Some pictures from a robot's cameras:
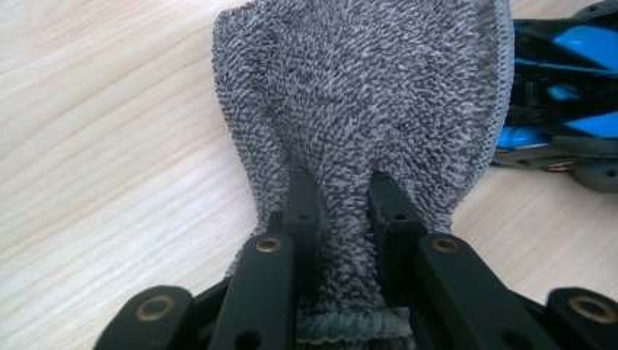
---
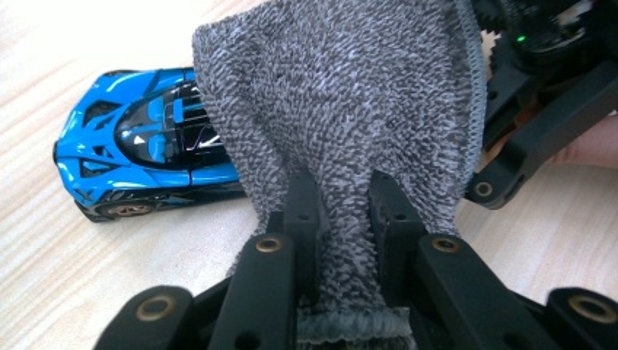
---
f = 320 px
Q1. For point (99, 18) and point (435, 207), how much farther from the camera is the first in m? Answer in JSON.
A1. {"result_m": 0.095}

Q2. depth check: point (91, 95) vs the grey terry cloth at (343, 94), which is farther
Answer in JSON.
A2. {"result": "point (91, 95)"}

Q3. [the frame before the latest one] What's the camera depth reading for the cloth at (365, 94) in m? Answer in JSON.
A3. {"result_m": 0.107}

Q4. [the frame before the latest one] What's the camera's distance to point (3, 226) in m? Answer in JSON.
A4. {"result_m": 0.128}

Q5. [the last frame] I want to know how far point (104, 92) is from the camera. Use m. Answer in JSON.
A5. {"result_m": 0.148}

